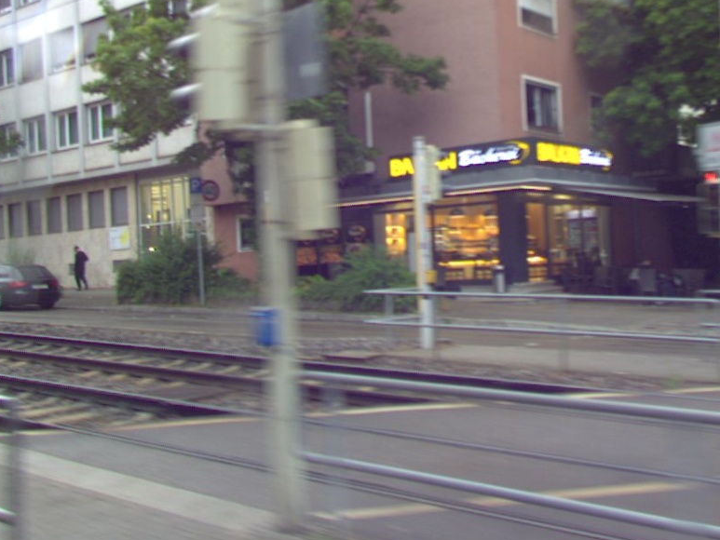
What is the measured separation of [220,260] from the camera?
27.4 meters

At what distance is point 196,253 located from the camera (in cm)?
2691

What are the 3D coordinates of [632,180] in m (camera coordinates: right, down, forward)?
(8.90, -2.86, 29.94)

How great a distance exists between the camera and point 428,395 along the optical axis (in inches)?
437

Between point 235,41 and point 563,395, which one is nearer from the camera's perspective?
point 235,41

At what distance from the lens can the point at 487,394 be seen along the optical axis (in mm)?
10838

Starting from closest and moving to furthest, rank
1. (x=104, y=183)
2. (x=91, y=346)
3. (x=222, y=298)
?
(x=91, y=346)
(x=222, y=298)
(x=104, y=183)

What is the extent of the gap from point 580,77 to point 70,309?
1715cm

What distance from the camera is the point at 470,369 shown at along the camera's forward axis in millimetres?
12153

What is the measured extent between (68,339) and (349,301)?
656 cm

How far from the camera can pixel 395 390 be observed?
11.6 metres

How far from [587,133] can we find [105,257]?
19.1 m

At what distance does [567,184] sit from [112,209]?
19.4m

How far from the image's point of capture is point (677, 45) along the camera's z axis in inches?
965

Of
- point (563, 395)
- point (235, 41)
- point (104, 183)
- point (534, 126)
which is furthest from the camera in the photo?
point (104, 183)

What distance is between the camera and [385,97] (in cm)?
2652

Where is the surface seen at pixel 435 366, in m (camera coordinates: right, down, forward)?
(1.02, 1.26, 12.44)

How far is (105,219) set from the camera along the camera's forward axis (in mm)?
36287

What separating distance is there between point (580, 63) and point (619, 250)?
5.93 m

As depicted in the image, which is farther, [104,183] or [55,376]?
[104,183]

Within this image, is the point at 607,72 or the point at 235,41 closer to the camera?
the point at 235,41

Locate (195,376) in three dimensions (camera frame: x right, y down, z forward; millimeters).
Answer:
(-2135, 1347, 12209)

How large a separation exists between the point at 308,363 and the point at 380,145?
47.6 feet
